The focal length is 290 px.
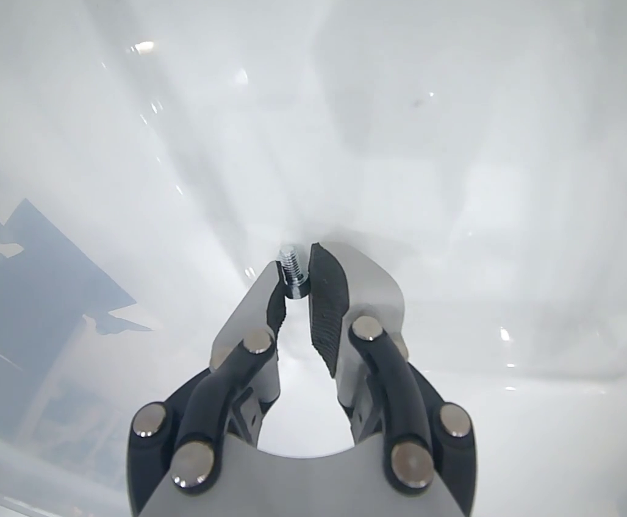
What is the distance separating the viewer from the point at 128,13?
8.9cm

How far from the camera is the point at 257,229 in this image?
0.455 ft

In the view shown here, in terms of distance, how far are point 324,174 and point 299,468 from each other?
0.092 m

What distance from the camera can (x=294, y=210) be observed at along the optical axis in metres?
0.128

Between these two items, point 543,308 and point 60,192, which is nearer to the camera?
point 543,308

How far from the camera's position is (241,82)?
0.097 meters

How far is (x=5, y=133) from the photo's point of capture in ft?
0.442

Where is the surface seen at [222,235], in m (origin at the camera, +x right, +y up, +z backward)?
(-0.045, 0.011, -0.145)

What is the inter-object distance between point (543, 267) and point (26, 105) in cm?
23.2

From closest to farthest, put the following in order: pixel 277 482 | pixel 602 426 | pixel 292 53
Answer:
pixel 277 482 → pixel 292 53 → pixel 602 426

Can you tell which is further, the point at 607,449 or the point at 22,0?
the point at 607,449

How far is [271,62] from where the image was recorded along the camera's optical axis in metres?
0.090

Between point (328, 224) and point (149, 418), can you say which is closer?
point (149, 418)

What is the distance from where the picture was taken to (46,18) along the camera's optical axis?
9.3cm

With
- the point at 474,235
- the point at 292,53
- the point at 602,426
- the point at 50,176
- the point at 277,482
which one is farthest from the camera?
the point at 602,426

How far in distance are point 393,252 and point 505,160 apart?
5.5cm

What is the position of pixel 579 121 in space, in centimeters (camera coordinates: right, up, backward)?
(8.0, 4.1, -7.9)

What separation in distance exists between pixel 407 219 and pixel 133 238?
145mm

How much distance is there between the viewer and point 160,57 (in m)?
0.097

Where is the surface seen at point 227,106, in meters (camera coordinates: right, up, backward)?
(-0.032, 0.055, -0.104)

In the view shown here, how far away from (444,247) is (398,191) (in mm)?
33

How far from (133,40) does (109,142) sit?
0.047 metres

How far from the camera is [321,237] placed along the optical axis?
133mm
